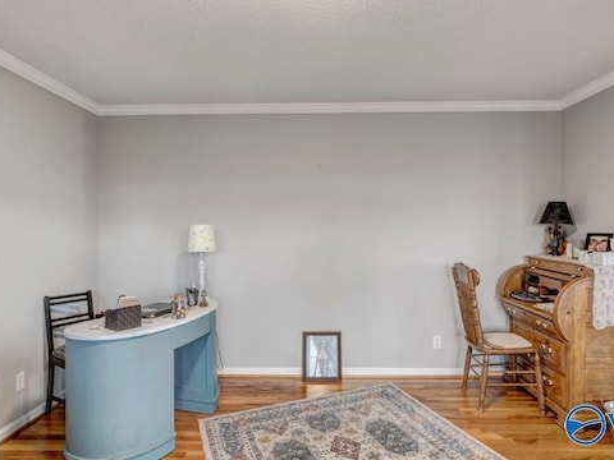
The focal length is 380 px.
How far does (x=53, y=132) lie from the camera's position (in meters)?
3.02

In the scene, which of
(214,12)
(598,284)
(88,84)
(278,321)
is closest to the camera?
(214,12)

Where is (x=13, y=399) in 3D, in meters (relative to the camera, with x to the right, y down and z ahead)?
(-2.00, 1.16, 2.65)

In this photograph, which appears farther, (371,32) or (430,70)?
(430,70)

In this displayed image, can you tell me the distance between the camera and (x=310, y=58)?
254cm

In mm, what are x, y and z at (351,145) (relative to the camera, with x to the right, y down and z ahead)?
(410, -786, 3555)

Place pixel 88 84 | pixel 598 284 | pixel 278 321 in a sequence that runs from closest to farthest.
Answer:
1. pixel 598 284
2. pixel 88 84
3. pixel 278 321

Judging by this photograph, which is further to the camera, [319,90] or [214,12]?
[319,90]

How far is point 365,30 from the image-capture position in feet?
7.15

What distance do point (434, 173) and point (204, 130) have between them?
217 cm

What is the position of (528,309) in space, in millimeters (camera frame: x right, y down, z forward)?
(1746, 629, 3005)

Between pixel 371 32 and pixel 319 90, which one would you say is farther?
pixel 319 90

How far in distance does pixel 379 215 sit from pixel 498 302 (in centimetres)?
134

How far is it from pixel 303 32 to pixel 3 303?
8.50 feet

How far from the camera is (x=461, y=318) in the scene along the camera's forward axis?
137 inches

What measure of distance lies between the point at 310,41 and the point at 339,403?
8.49 feet

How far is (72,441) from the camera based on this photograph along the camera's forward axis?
2255mm

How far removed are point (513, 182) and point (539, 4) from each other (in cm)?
185

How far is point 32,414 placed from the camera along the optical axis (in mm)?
2814

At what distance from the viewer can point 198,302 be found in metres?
2.96

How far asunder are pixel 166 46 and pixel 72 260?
1964 mm

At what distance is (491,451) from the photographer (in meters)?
2.35

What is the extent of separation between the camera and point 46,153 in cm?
294
